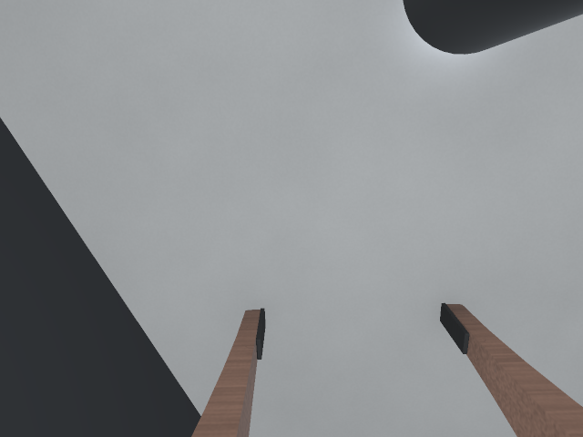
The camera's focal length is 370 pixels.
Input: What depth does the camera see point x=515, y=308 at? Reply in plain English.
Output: Along the camera's viewing axis, point x=515, y=308 is 12.9 centimetres out.
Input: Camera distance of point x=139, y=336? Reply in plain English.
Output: Point x=139, y=336 lies at roughly 62.3 centimetres from the camera.
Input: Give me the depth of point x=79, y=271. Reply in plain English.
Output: Point x=79, y=271 is at a depth of 55.8 centimetres.
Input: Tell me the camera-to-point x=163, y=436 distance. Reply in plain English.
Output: Point x=163, y=436 lies at roughly 57.8 centimetres from the camera.
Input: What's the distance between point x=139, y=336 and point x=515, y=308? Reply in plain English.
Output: The direct distance between point x=139, y=336 and point x=515, y=308 works out to 61.8 centimetres.
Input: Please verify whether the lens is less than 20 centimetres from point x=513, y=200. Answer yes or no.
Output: yes
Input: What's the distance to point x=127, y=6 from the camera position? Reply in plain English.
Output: The z-distance from the camera to point x=127, y=6 is 10.9 centimetres.
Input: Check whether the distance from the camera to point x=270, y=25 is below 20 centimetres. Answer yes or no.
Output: yes
